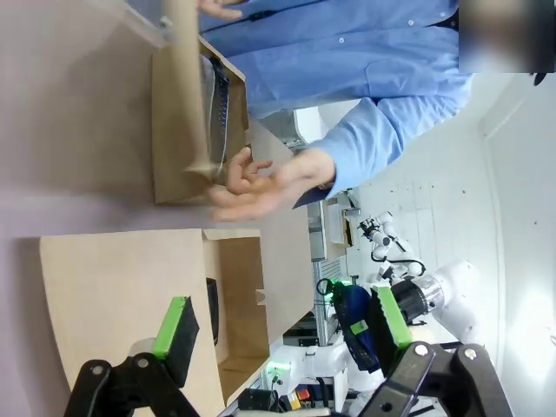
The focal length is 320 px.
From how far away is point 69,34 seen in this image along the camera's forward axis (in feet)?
0.881

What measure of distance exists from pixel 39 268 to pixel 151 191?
7.90 inches

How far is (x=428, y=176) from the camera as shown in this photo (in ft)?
10.348

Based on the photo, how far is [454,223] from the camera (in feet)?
9.974

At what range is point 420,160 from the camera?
3.184m

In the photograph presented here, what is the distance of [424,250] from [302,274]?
8.384 feet

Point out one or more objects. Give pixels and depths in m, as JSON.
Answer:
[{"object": "box", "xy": [239, 296], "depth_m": 0.562}]

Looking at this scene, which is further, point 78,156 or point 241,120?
point 241,120

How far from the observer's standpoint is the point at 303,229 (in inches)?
45.03

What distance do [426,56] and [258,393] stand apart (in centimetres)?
97.3

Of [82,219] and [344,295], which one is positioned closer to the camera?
[82,219]

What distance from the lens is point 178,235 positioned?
1.114 ft

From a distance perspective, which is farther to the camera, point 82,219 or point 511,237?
point 511,237

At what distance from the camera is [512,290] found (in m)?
2.583

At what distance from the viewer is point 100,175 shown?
0.324 m

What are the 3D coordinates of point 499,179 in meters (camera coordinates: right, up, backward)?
(2.392, 0.365, -2.812)

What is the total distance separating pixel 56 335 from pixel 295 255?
2.788 ft

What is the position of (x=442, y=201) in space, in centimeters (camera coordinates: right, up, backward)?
(178.2, 12.1, -309.5)
